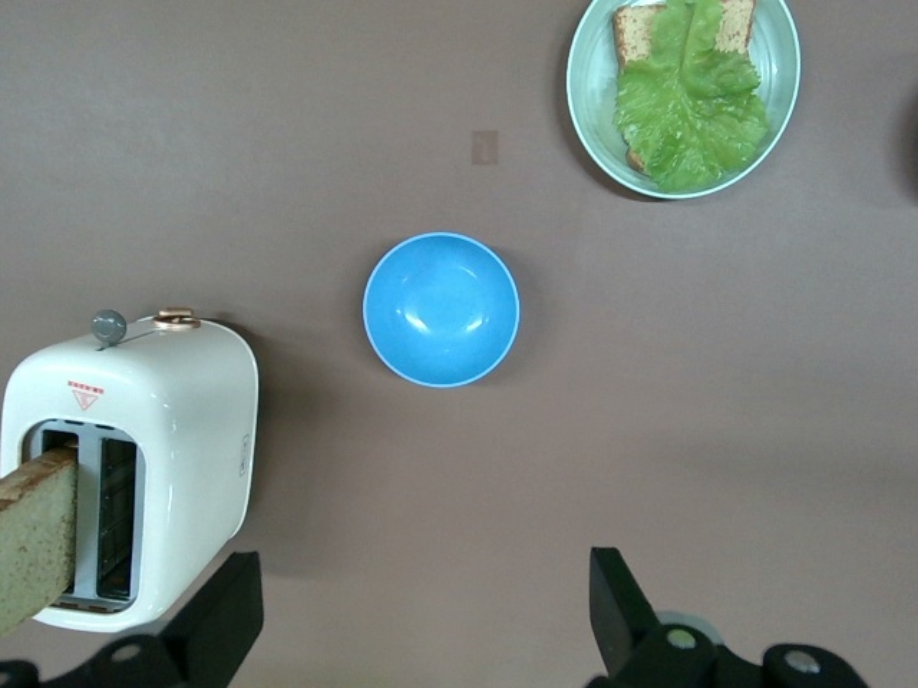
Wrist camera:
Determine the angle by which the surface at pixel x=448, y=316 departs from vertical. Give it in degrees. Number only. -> 87
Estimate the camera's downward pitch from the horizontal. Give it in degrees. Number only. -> 79
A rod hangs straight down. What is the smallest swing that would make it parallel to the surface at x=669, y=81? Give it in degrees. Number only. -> 85
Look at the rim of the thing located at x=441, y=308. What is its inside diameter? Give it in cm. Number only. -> 12.4
